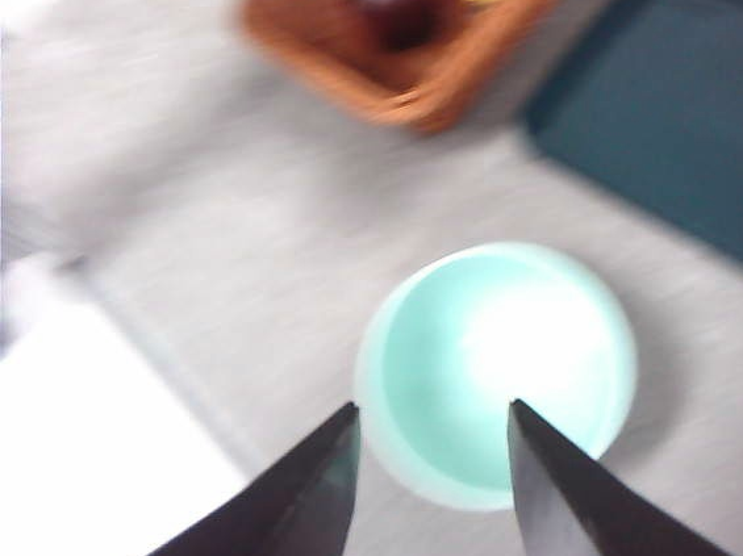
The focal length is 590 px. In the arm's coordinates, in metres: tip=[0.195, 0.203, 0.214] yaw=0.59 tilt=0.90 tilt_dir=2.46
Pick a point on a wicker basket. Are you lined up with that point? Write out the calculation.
Wicker basket: pixel (320, 29)
Going straight down, the gripper lands at: (570, 514)
Offset right in the picture ≈ -0.147 m
Offset up in the picture ≈ 0.341 m
Picture right, in the arm's axes = (cos(yaw), sin(yaw)) = (cos(0.59), sin(0.59)) = (0.831, 0.556)
Picture up, in the arm's axes = (-sin(yaw), cos(yaw)) = (-0.556, 0.831)
Move = offset right * picture right + offset up * picture up = -0.147 * (0.831, 0.556) + 0.341 * (-0.556, 0.831) = (-0.312, 0.202) m
Goal = tip + move = (0.195, 0.203) + (-0.312, 0.202) = (-0.117, 0.405) m
Distance to move = sqrt((-0.312)^2 + 0.202^2) = 0.372 m
Lined up (within 0.02 m)? 0.372 >= 0.02, so no
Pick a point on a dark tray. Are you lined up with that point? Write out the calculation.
Dark tray: pixel (697, 101)
Going straight down, the gripper lands at: (570, 514)
Offset right in the picture ≈ 0.095 m
Offset up in the picture ≈ 0.218 m
Picture right, in the arm's axes = (cos(yaw), sin(yaw)) = (cos(0.59), sin(0.59)) = (0.831, 0.556)
Picture up, in the arm's axes = (-sin(yaw), cos(yaw)) = (-0.556, 0.831)
Move = offset right * picture right + offset up * picture up = 0.095 * (0.831, 0.556) + 0.218 * (-0.556, 0.831) = (-0.042, 0.234) m
Goal = tip + move = (0.195, 0.203) + (-0.042, 0.234) = (0.153, 0.437) m
Distance to move = sqrt((-0.042)^2 + 0.234^2) = 0.238 m
Lined up (within 0.02 m)? 0.238 >= 0.02, so no
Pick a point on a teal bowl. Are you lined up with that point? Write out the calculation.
Teal bowl: pixel (501, 322)
Going straight down, the gripper lands at: (570, 514)
Offset right in the picture ≈ -0.027 m
Offset up in the picture ≈ 0.100 m
Picture right, in the arm's axes = (cos(yaw), sin(yaw)) = (cos(0.59), sin(0.59)) = (0.831, 0.556)
Picture up, in the arm's axes = (-sin(yaw), cos(yaw)) = (-0.556, 0.831)
Move = offset right * picture right + offset up * picture up = -0.027 * (0.831, 0.556) + 0.100 * (-0.556, 0.831) = (-0.078, 0.068) m
Goal = tip + move = (0.195, 0.203) + (-0.078, 0.068) = (0.117, 0.271) m
Distance to move = sqrt((-0.078)^2 + 0.068^2) = 0.103 m
Lined up (within 0.02 m)? 0.103 >= 0.02, so no
